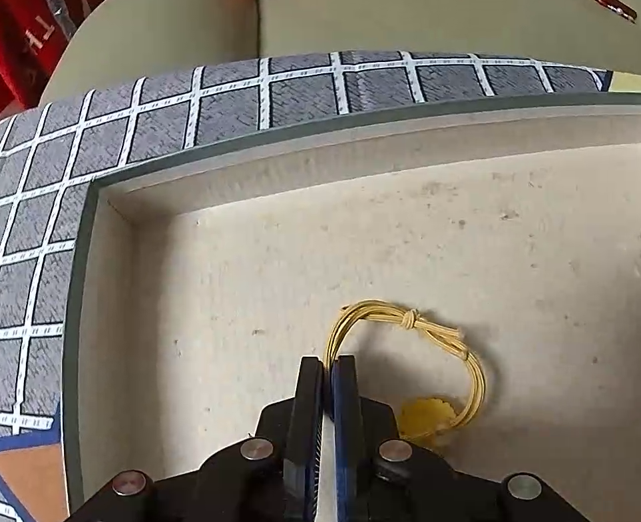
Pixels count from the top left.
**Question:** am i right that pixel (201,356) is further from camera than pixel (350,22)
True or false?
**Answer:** false

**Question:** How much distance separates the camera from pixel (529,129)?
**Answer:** around 15.0 centimeters

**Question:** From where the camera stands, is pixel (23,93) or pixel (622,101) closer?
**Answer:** pixel (622,101)

